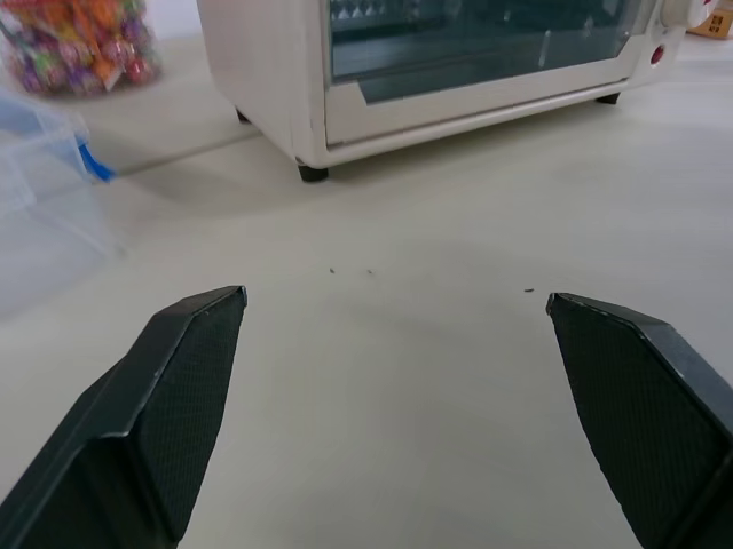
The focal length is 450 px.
**Question:** Please tell me the depth of the point at (616, 66) as seen from the camera.
**Answer:** 13.3 inches

**Question:** Roughly how much farther back than the point at (708, 373) is the point at (646, 45)?
**Answer:** 10.8 inches

**Question:** Ranking the point at (48, 46) and the point at (426, 120) by distance from the camera, which comes out farther?
**Answer:** The point at (48, 46)

**Question:** Camera distance of the point at (162, 479)?
**Answer:** 2.5 inches

